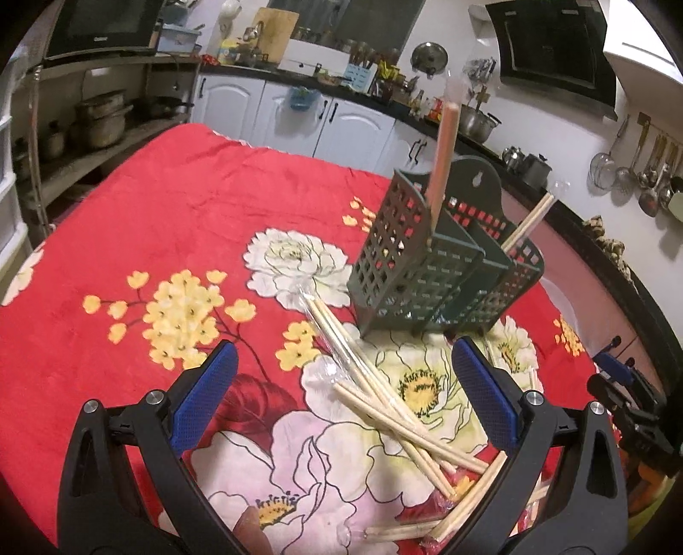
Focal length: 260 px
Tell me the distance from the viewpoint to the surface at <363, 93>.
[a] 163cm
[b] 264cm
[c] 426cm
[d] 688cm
a
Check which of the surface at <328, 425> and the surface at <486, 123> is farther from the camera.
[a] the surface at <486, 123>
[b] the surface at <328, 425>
a
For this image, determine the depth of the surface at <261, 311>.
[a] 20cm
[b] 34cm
a
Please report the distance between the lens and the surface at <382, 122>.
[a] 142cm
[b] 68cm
a
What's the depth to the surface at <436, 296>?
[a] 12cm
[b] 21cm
b
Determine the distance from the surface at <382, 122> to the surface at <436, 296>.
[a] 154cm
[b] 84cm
a
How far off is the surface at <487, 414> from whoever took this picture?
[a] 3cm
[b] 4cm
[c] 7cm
c
